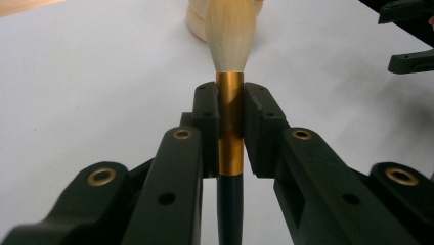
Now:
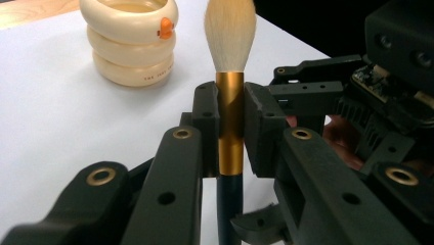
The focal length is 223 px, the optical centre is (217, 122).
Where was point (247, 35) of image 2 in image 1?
moved
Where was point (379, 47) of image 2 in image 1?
moved
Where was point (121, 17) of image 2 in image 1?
out of view
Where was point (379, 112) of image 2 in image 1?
out of view
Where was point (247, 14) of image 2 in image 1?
moved
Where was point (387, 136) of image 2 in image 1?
out of view
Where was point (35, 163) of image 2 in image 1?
[145, 98]
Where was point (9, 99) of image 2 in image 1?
[123, 46]
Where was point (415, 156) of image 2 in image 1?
out of view
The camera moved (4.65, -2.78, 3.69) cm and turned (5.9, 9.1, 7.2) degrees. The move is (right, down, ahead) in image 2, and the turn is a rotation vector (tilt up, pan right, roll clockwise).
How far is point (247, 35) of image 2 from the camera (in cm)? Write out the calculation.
In image 1: it moved, so can't triangulate
Depth by eye ≈ 9.4 cm
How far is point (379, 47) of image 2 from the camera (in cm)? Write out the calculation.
In image 1: it moved, so can't triangulate
Depth by eye ≈ 12.7 cm
